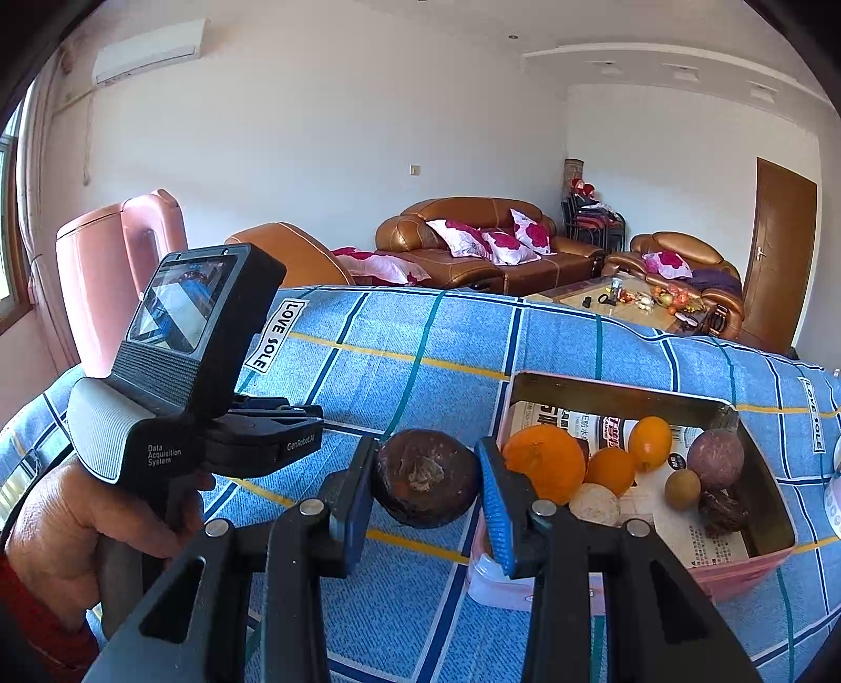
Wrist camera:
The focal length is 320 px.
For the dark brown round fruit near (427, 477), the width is 3 centimetres.
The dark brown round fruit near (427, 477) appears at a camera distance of 10 centimetres.
